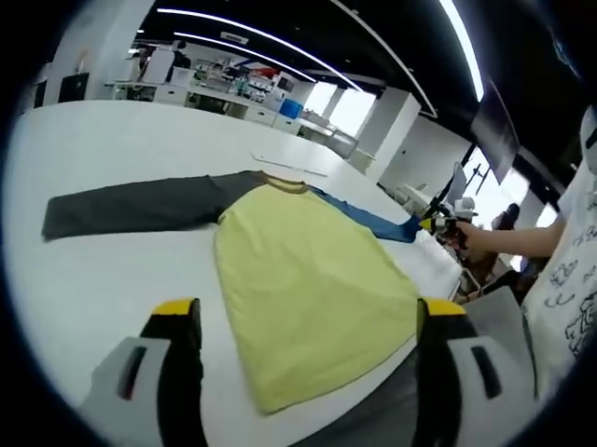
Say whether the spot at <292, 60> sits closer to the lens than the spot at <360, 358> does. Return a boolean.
false
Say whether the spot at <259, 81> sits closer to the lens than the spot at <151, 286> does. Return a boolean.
false
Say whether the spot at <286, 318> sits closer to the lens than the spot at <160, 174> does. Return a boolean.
true
